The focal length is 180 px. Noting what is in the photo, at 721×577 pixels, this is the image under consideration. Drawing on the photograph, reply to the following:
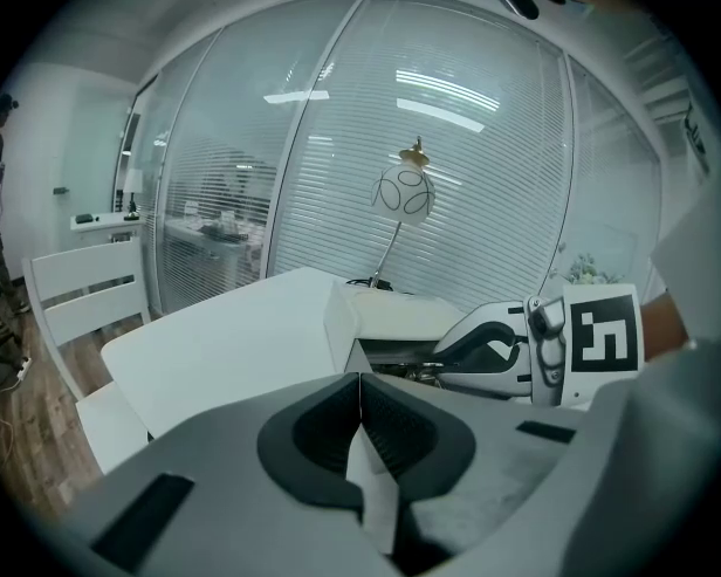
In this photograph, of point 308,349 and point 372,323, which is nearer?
point 372,323

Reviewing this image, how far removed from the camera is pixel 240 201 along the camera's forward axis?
2.120ft

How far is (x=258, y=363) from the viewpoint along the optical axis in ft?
0.643

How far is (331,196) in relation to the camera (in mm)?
579

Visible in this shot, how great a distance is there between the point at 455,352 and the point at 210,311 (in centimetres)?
36.8

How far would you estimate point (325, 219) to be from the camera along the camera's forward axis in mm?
606

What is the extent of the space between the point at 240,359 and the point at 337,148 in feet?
2.231

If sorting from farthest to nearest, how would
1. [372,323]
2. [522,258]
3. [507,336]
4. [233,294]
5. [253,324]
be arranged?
[522,258]
[233,294]
[253,324]
[372,323]
[507,336]

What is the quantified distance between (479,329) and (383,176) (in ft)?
1.001

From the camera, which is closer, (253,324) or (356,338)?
(356,338)

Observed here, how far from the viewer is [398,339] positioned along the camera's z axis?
19.4 centimetres

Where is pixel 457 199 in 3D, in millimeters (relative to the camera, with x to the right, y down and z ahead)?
(319, -294, 504)

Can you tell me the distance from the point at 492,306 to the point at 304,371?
23.0 cm

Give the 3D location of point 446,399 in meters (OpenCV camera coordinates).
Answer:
(0.038, 0.049, 0.066)

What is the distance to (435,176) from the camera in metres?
0.497

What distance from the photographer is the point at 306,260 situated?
2.181 ft

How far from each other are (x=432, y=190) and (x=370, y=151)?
36.2 cm

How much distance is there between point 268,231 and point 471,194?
0.747 m

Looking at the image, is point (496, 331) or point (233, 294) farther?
point (233, 294)

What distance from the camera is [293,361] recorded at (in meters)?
0.218

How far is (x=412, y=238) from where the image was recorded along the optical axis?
0.568 meters

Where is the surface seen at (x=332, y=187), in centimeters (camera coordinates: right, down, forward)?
(-9.7, -35.6, 57.0)

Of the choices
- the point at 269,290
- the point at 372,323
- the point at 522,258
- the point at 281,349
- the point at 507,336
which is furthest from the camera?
the point at 522,258
